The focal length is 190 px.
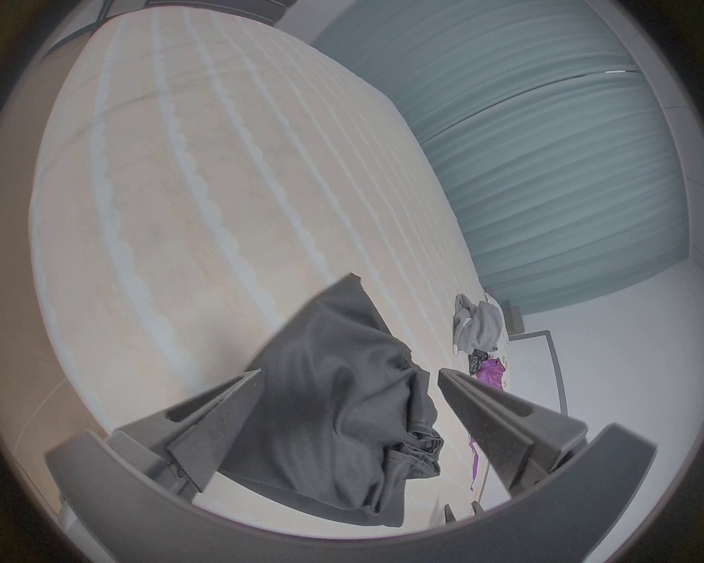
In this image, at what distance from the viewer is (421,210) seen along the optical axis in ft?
1.721

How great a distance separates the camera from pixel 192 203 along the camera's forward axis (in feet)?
0.386

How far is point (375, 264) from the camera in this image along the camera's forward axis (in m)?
0.275

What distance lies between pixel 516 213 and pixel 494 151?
474mm

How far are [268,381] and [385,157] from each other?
528 millimetres

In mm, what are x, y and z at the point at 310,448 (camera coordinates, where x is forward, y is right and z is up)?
(126, -35, -141)

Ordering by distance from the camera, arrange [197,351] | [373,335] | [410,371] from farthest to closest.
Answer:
[410,371] > [373,335] > [197,351]

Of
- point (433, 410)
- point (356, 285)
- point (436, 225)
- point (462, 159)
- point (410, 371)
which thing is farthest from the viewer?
point (462, 159)

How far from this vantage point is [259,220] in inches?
6.32

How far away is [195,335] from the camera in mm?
104

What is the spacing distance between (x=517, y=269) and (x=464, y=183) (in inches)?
32.50

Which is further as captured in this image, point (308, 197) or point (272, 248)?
point (308, 197)

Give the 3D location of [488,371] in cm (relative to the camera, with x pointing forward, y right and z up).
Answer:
(51.7, 46.0, -30.1)

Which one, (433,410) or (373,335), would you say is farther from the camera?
(433,410)

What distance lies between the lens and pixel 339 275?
0.218m

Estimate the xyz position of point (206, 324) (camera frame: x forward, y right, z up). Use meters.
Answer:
(0.112, -0.102, -0.030)

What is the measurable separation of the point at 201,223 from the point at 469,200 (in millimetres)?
1611

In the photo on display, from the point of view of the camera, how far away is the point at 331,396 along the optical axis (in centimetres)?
15.5

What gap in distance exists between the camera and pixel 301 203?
0.202m

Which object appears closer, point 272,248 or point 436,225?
point 272,248

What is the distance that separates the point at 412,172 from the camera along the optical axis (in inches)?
23.59

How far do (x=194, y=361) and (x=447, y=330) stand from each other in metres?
0.486

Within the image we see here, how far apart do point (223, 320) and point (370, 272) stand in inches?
7.46
